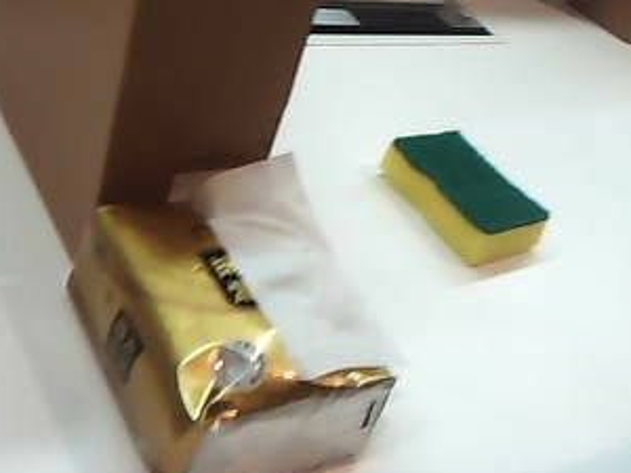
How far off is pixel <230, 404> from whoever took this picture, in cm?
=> 39.2 centimeters
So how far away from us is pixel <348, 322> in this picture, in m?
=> 0.460 meters
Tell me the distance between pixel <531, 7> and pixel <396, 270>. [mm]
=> 568 millimeters
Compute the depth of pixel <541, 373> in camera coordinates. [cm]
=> 55.8 centimeters
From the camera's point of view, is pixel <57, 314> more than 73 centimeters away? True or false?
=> false
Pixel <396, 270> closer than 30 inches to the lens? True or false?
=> true
